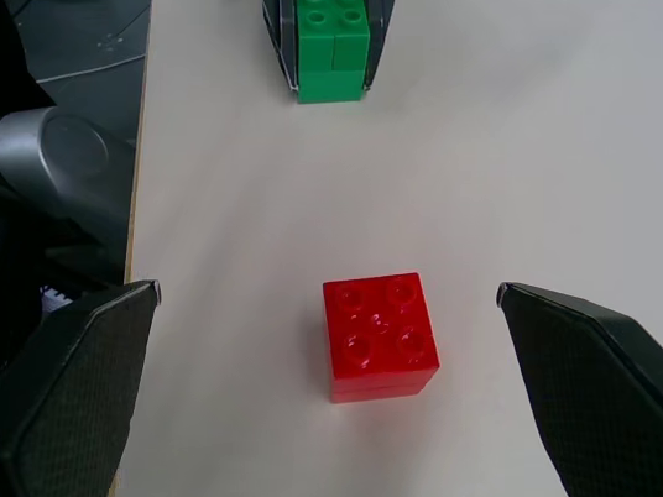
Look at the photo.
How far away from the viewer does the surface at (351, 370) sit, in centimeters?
14.1 centimeters.
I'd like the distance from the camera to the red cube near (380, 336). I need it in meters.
0.145 meters.
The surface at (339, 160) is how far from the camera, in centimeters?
22.1 centimeters.
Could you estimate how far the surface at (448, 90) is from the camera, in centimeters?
24.0 centimeters.
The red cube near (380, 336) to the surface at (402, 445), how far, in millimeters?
45 millimeters.
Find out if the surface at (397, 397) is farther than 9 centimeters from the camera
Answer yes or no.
Yes.
